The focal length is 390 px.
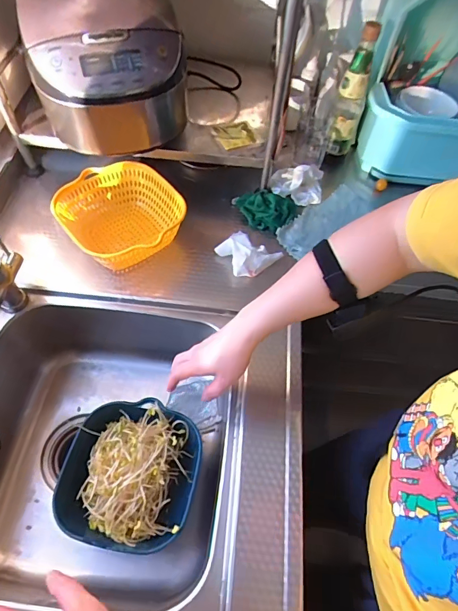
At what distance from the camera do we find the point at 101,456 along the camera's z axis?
25.03 inches

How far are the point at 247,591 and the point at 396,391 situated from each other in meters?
0.718

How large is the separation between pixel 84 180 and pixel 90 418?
0.434m

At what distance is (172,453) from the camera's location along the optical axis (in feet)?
2.238

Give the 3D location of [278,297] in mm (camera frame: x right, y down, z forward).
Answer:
(58, -10, 456)

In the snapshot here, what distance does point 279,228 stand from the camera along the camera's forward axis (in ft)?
2.520

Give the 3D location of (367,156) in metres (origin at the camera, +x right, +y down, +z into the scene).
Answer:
(0.308, -0.332, 0.871)

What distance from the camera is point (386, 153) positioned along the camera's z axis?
0.845m

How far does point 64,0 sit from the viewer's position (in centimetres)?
60.0

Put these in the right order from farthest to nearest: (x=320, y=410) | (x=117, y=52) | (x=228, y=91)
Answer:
(x=320, y=410), (x=228, y=91), (x=117, y=52)

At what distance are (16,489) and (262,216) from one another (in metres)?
0.665

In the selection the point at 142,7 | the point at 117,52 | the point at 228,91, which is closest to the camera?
the point at 117,52

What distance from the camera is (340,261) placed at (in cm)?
42.7

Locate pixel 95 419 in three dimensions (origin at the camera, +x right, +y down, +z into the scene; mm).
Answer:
(-232, 200, 684)

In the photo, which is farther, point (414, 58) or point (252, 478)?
point (414, 58)

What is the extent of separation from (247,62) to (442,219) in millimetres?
1119

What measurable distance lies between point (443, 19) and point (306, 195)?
0.486 meters

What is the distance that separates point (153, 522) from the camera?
62.9 centimetres

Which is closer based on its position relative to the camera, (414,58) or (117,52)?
(117,52)

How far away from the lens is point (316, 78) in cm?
99.8

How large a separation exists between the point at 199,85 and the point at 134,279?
0.536 meters

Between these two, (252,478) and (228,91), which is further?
(228,91)

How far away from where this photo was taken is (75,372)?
80.9cm
